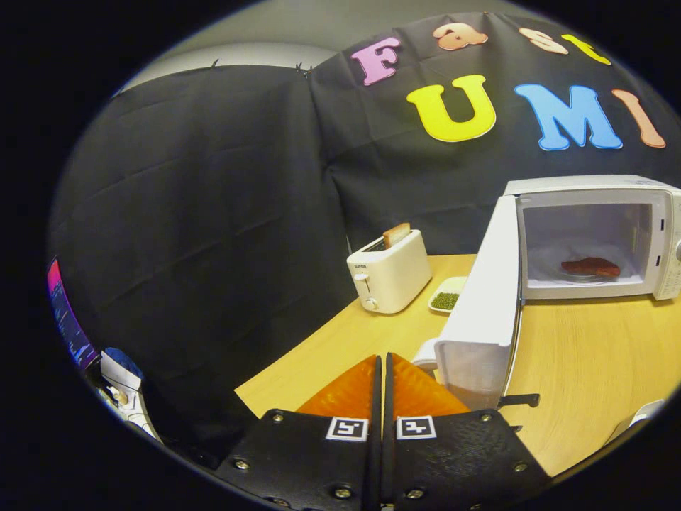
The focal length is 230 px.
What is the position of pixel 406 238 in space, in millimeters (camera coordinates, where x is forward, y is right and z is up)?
(536, 155, 47)

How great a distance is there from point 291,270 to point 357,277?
416mm

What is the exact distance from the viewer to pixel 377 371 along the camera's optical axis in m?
0.114

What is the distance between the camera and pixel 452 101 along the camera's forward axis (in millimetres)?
571

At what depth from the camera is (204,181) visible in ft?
2.127

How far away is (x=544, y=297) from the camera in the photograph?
30.3 centimetres

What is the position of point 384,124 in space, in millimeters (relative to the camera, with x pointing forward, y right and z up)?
(763, 140, 590)

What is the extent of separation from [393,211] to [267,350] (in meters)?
0.780

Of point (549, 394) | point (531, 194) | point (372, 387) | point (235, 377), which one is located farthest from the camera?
point (235, 377)

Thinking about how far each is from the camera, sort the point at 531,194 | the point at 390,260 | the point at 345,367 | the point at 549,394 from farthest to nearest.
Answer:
the point at 390,260
the point at 345,367
the point at 531,194
the point at 549,394

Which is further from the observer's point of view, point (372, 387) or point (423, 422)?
point (372, 387)

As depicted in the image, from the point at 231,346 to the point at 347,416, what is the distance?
79.0cm

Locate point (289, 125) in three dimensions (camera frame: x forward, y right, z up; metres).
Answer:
(0.817, -0.244, 0.619)

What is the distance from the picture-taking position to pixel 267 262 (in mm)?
798

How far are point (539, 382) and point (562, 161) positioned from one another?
2.386 ft

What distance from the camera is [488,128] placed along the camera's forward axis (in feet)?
1.770

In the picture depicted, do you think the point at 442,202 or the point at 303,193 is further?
the point at 303,193

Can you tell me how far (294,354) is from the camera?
1.576ft

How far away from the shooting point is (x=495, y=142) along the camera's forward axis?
546 millimetres

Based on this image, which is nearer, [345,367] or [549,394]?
[549,394]

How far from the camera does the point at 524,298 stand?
33.8cm

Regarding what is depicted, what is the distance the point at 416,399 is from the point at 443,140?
849mm

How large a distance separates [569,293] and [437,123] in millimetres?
741
